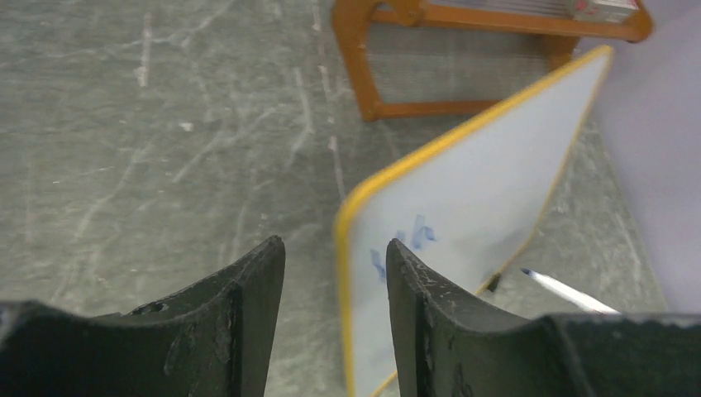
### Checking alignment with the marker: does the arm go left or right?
right

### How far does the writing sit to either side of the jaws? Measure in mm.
right: 56 mm

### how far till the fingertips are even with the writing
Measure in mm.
approximately 58 mm

